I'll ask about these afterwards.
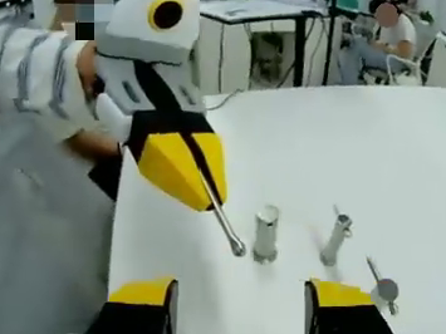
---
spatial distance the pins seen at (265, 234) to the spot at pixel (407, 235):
18.3 cm
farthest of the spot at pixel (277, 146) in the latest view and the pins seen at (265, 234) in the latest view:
The spot at pixel (277, 146) in the latest view
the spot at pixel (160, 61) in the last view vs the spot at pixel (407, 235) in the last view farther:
The spot at pixel (407, 235) in the last view
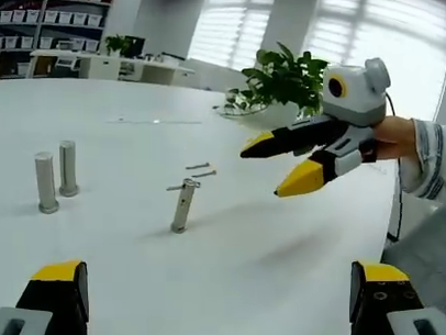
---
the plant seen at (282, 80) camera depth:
86.3 cm
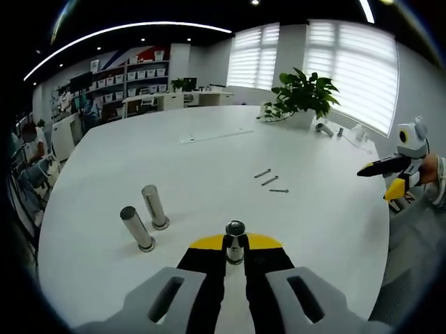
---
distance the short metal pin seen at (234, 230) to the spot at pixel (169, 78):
532.5 cm
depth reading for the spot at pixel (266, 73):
266.6 cm
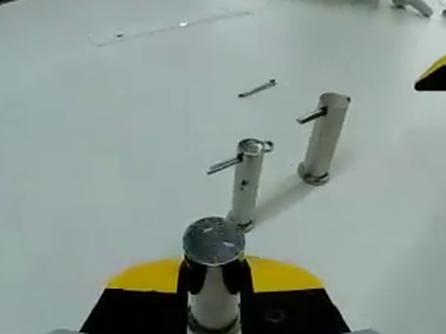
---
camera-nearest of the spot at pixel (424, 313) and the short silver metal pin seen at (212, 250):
The short silver metal pin seen at (212, 250)
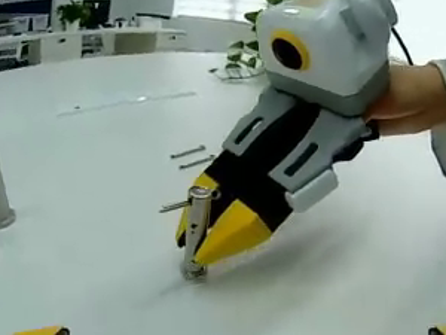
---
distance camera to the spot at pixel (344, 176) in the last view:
38.6 cm
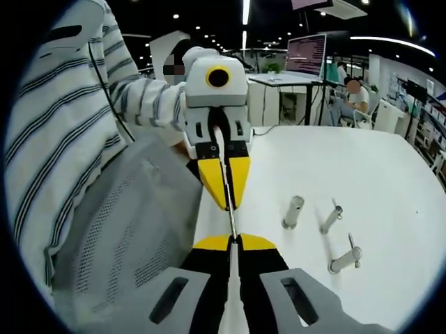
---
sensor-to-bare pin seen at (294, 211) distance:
19.1 cm
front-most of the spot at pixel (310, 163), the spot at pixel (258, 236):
The spot at pixel (258, 236)
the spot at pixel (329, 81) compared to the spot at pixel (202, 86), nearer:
The spot at pixel (202, 86)
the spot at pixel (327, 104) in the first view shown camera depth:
50.9 cm
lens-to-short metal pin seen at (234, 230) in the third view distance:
10.3 cm
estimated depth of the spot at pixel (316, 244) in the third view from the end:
19.0 cm
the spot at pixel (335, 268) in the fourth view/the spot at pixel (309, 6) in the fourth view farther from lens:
The spot at pixel (309, 6) in the fourth view
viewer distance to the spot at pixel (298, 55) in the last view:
53.9 cm
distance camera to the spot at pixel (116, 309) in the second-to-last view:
17.2 cm
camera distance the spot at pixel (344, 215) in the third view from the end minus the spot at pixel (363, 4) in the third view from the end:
-48.5 cm
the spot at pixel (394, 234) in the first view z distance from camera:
25.5 cm
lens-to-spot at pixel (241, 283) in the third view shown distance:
12.8 cm
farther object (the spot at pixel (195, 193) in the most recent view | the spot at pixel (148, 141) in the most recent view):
The spot at pixel (195, 193) in the most recent view
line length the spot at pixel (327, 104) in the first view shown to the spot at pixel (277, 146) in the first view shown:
19.5 cm
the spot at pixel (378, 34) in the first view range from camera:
198.0 cm
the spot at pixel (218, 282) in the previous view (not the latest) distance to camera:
20.5 cm
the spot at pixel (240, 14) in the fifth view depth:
320.9 cm
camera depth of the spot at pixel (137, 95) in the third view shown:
354.4 cm
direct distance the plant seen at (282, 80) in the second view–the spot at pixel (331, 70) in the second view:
68.0 cm
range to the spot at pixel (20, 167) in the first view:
21.7 cm
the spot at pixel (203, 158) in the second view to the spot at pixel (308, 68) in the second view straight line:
69.6 cm
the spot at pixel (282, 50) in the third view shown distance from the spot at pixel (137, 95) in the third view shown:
427.1 cm
